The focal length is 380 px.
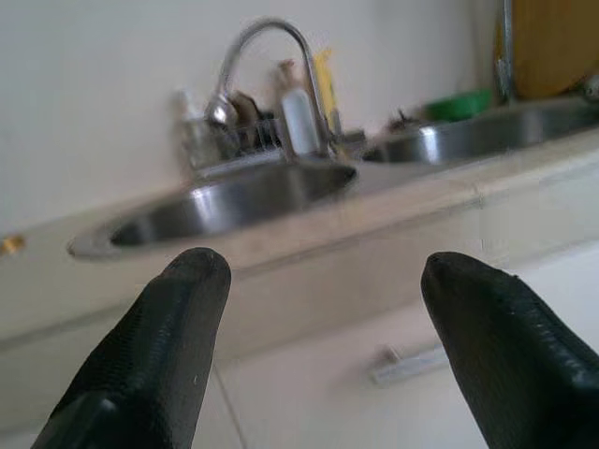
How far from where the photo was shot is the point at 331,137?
0.75 m

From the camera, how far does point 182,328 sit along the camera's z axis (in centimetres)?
6.6

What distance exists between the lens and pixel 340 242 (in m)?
0.29

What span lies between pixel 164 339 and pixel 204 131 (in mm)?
735

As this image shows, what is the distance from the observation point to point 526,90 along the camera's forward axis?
82.8 cm

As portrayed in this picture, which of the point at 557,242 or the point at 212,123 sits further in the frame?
the point at 212,123

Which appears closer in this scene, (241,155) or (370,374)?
(370,374)

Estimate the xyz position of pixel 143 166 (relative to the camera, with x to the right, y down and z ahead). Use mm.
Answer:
(-329, -123, 797)

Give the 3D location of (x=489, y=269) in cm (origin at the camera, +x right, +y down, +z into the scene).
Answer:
(4.1, 1.0, 8.3)

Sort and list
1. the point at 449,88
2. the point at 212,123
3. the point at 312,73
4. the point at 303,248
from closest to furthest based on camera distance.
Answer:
the point at 303,248 → the point at 212,123 → the point at 312,73 → the point at 449,88

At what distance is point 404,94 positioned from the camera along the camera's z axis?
0.86 metres

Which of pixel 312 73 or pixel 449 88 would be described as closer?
pixel 312 73

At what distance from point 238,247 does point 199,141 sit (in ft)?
1.62

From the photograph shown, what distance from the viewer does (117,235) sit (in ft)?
1.71

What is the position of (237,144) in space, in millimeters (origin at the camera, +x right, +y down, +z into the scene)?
(-125, -160, 751)

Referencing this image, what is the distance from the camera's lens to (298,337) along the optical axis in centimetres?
30.7

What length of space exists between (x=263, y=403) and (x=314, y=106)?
57.6 cm

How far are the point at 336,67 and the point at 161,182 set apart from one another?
0.45 metres

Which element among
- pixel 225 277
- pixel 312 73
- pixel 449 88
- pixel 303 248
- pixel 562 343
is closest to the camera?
pixel 562 343

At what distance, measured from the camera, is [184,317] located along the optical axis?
0.224ft

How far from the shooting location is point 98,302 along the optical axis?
0.29 metres

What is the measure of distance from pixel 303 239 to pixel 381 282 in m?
0.07

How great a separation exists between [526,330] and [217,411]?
0.31 m
